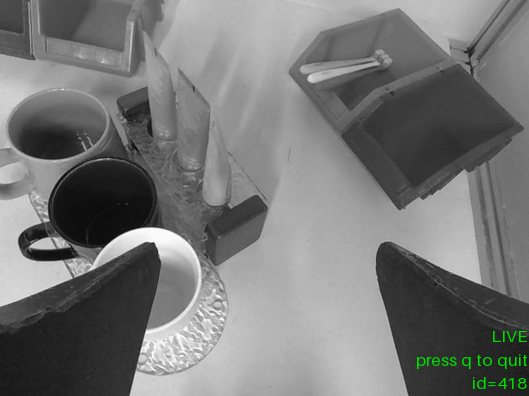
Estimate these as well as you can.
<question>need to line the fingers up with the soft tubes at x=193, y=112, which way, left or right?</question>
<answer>left</answer>
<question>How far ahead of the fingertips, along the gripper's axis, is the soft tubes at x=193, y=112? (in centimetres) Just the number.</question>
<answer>16.6</answer>
